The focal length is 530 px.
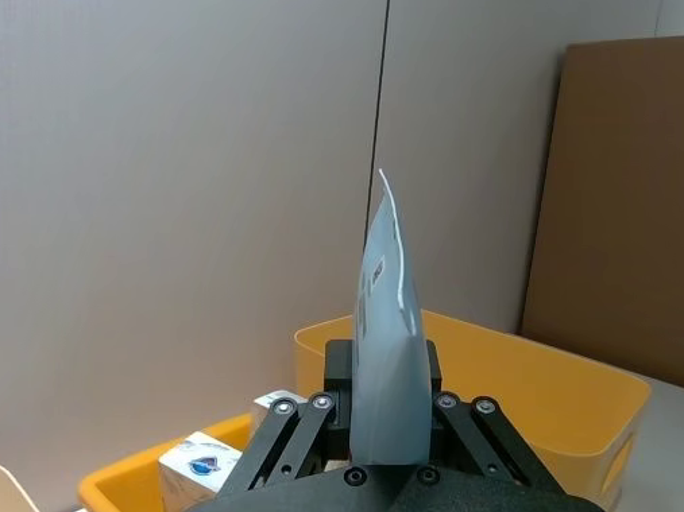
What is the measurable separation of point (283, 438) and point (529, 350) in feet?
1.52

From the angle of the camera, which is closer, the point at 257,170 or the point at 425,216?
the point at 257,170

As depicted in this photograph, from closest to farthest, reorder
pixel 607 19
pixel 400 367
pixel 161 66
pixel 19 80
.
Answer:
pixel 400 367, pixel 19 80, pixel 161 66, pixel 607 19

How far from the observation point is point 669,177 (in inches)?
30.48

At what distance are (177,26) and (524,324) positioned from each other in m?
0.77

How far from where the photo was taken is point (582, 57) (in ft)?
2.75

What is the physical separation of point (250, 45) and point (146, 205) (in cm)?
16.5

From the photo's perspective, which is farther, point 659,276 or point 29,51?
point 659,276

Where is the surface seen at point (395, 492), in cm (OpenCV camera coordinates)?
(1.3, 5.6, 12.6)

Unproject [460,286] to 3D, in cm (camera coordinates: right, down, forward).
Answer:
(18.0, 4.6, 79.8)

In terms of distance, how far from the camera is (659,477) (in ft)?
1.81

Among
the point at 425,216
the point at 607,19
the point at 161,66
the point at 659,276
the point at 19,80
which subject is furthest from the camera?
the point at 607,19

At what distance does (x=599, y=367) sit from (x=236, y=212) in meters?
0.38

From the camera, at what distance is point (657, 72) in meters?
0.77

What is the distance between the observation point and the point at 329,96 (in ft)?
1.75

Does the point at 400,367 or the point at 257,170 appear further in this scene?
the point at 257,170

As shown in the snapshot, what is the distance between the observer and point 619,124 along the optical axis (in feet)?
2.67

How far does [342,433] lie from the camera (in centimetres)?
15.3

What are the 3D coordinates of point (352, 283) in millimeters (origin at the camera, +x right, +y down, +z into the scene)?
(13, 32, 623)

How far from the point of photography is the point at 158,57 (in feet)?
1.32

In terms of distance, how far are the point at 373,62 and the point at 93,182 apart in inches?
12.57

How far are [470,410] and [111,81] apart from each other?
13.76 inches

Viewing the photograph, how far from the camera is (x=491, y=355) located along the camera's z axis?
58.6 centimetres
